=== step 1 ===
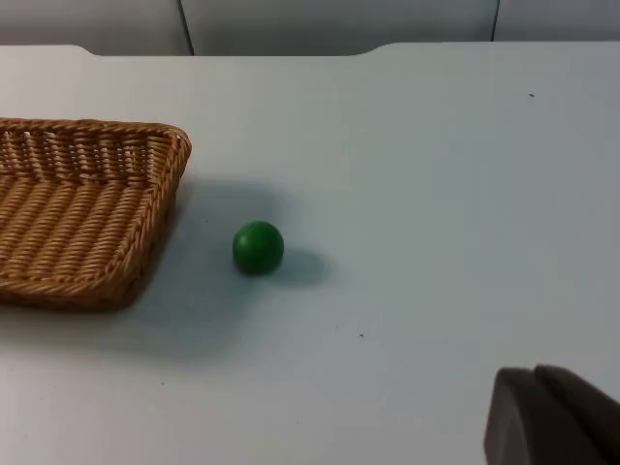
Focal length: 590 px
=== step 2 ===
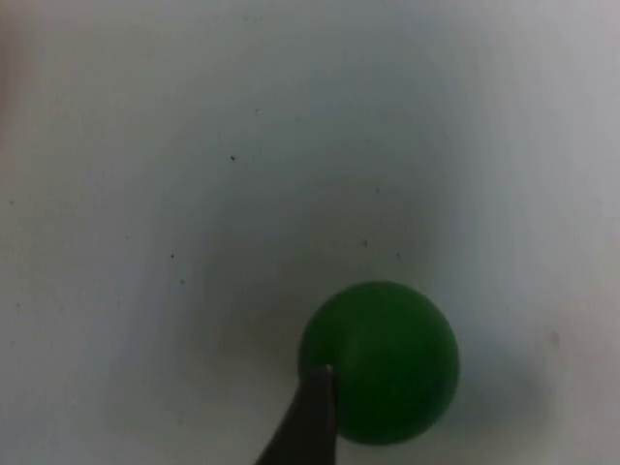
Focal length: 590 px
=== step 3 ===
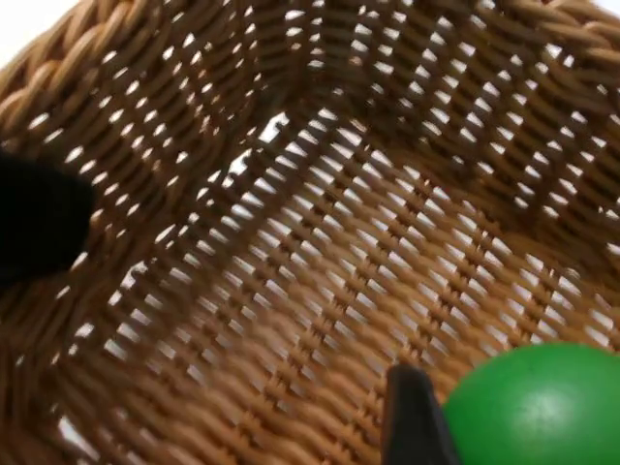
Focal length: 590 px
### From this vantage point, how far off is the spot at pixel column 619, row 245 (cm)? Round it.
21

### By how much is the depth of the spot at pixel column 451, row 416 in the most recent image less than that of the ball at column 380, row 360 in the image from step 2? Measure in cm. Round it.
3

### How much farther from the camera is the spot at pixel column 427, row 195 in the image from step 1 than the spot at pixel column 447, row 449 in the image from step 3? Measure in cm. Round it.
48

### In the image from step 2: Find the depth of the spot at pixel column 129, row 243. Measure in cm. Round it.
19

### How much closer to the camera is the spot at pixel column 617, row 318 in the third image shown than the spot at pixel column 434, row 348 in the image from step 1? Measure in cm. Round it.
24

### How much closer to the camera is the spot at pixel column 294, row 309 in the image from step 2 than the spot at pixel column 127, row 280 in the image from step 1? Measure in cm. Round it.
29

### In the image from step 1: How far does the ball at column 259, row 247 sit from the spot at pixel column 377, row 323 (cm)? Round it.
11

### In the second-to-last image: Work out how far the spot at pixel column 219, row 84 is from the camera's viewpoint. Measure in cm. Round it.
20

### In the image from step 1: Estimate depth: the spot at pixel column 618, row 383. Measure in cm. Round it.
43

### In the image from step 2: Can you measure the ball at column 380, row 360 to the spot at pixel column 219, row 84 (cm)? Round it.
11

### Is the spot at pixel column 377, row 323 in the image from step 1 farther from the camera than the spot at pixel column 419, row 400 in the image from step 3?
Yes

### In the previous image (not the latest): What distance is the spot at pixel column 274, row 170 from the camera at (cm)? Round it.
20

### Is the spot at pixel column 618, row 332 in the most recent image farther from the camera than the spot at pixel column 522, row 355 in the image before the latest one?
Yes

